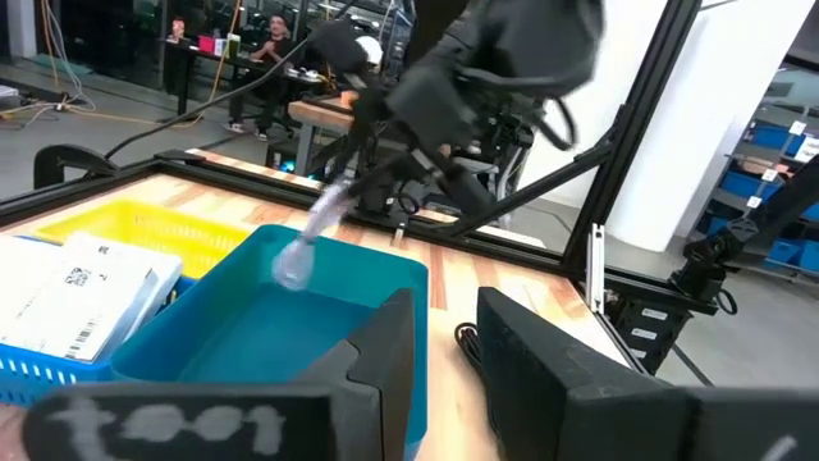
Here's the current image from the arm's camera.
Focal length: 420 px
Input: Find the left/right offset of the blue tray near (243,332) relative to the tips of the gripper. Measure in centimetres. Roughly is fine.
Output: Estimate: 17 cm to the left.
Input: How deep is the blue tray near (243,332) relative to the fingertips, in the gripper's pointing direction, in centimetres? Roughly is fine.
Output: Around 23 cm forward.
Input: Teleop check: in the wrist view, should I jog up or down to line up with the blue tray near (243,332), and how far, in centimetres? Roughly is fine.
Output: 16 cm down.
